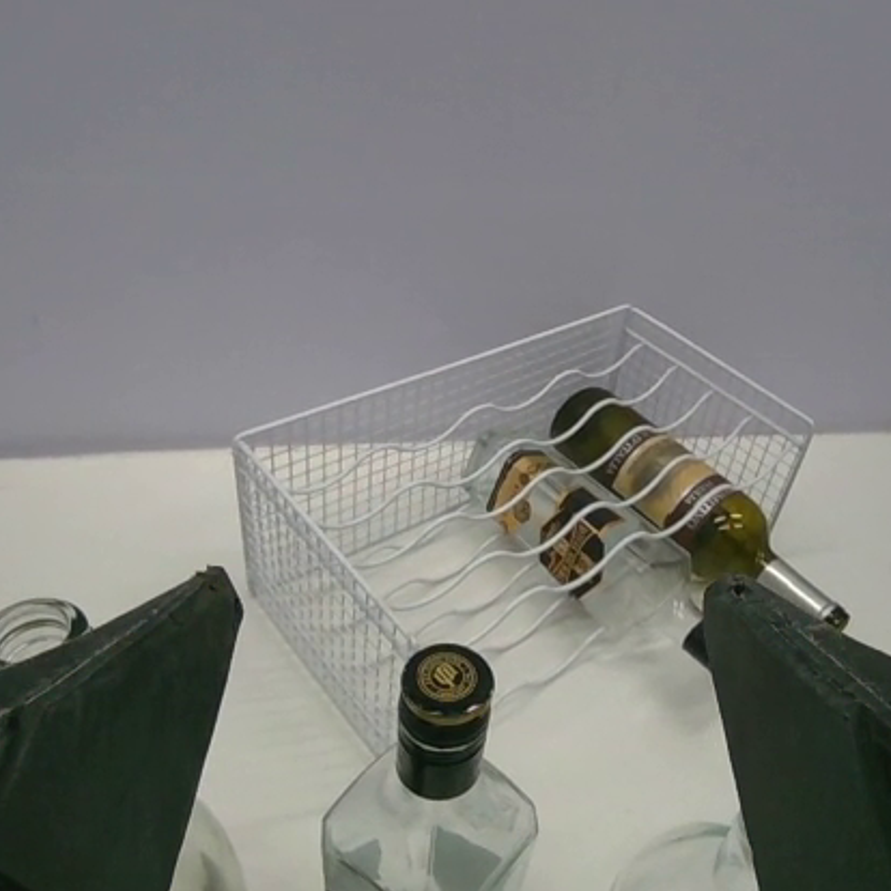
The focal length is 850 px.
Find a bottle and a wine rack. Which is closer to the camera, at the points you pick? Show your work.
Bottle: pixel (429, 833), depth: about 28.7 cm
Wine rack: pixel (377, 558), depth: about 66.8 cm
Compare the depths: 28.7 < 66.8
Closer to the camera: bottle
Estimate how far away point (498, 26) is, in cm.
57.2
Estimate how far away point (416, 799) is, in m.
0.284
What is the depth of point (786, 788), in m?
0.110
